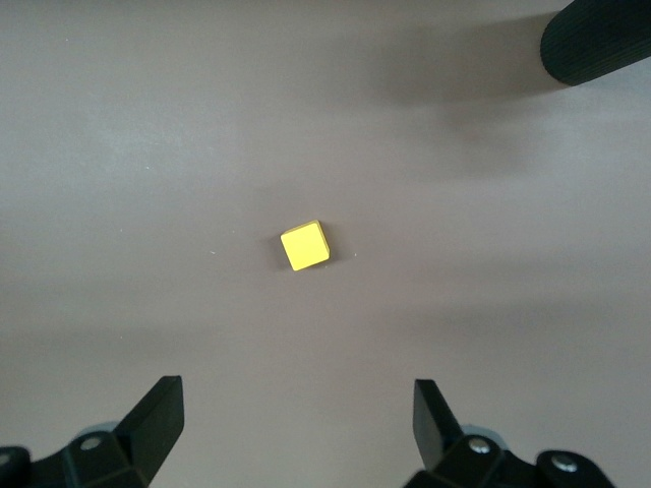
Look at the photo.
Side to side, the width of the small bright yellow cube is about 5.2 cm.
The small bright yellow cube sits 49.3 cm from the camera.
